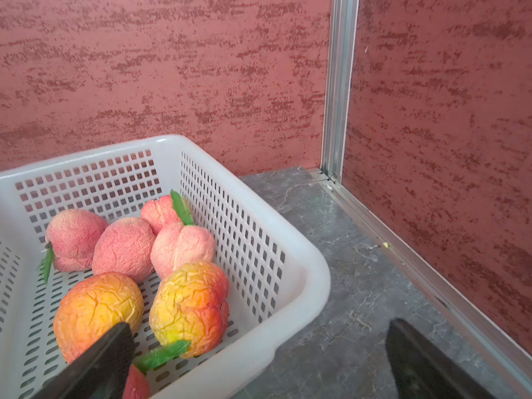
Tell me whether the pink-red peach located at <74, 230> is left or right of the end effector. left
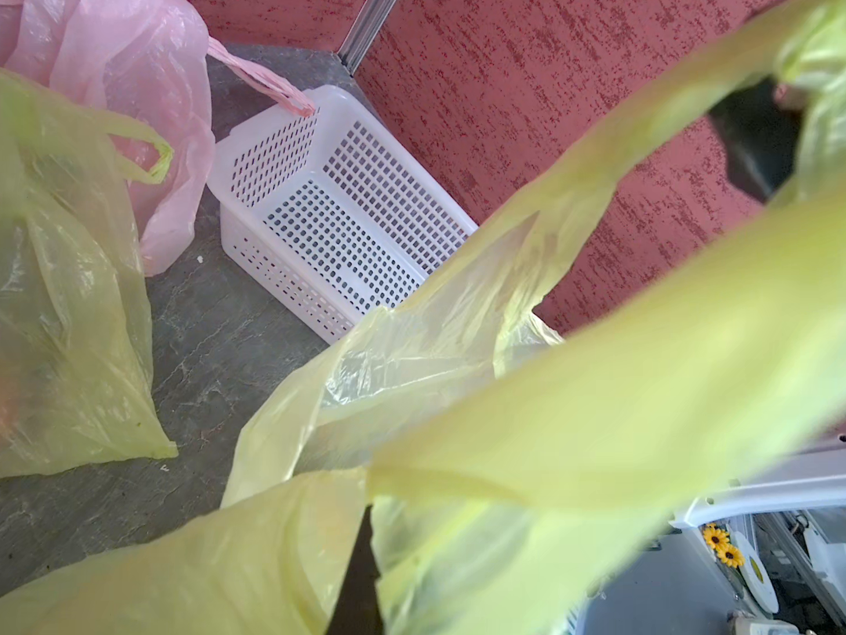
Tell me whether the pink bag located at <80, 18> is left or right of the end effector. left
